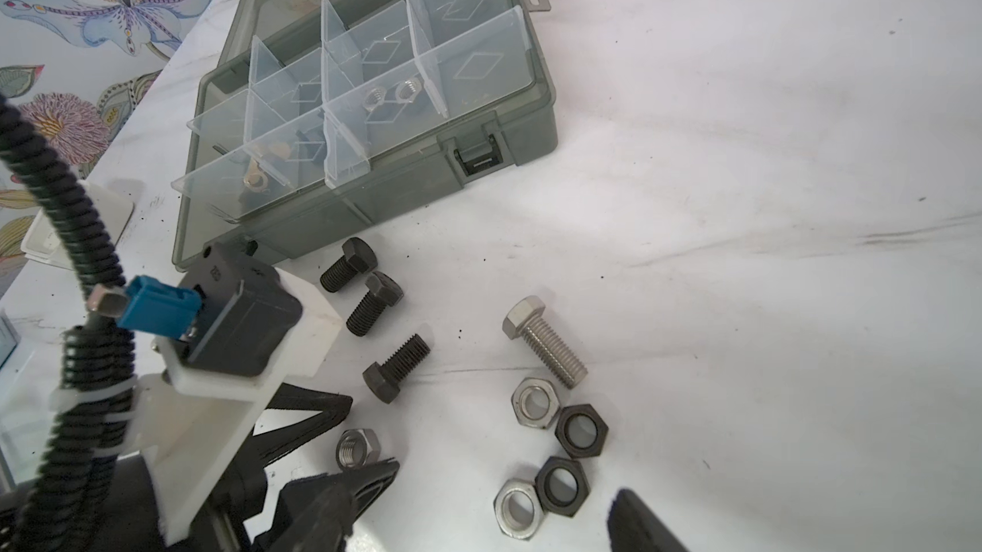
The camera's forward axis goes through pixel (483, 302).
(1) Determine the 3D coordinates of the silver bolt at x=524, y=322 in the camera frame, defined as x right, y up, z backward, and express them in m.
Solution: (0.028, -0.016, -0.210)
